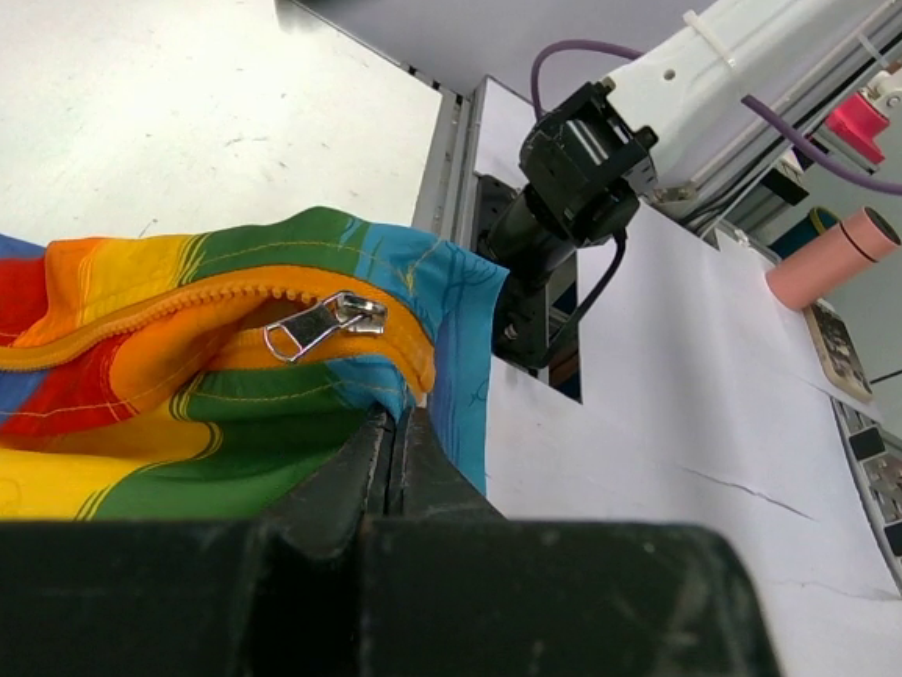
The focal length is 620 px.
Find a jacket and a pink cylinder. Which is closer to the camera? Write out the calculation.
Jacket: pixel (122, 426), depth ≈ 17.5 cm
Pink cylinder: pixel (833, 255), depth ≈ 73.7 cm
Comparison: 17.5 < 73.7
Answer: jacket
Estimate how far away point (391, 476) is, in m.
0.100
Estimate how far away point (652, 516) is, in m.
0.443
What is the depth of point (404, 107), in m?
0.573
